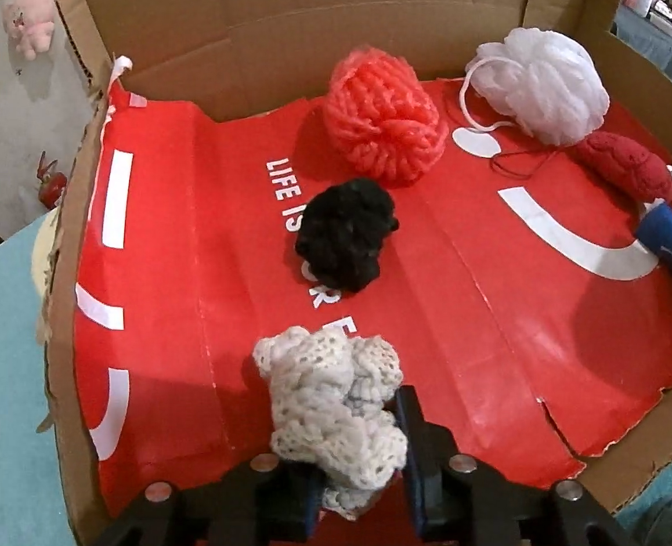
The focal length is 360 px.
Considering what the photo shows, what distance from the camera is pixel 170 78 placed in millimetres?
173

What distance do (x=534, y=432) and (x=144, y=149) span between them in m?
0.218

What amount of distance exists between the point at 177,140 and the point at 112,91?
48 mm

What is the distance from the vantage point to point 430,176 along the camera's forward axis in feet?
0.585

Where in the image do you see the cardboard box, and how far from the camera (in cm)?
[303, 8], 16.5 cm

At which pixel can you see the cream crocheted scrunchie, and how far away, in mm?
(332,409), 82 mm

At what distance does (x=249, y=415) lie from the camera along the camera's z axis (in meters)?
0.112

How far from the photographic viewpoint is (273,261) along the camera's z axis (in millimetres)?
157

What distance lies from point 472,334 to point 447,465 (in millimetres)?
70

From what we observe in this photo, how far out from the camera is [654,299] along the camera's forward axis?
0.135 metres

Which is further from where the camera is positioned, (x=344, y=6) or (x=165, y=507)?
(x=344, y=6)

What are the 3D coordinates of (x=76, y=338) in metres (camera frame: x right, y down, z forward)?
(-0.078, 0.017, 0.084)

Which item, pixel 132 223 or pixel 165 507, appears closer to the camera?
pixel 165 507

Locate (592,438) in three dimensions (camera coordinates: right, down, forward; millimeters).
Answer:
(98, 61, 99)

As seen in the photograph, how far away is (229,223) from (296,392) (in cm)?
10.5

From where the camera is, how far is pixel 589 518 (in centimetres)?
4.6

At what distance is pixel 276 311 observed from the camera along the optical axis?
0.472 feet

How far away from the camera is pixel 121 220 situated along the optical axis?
0.131m
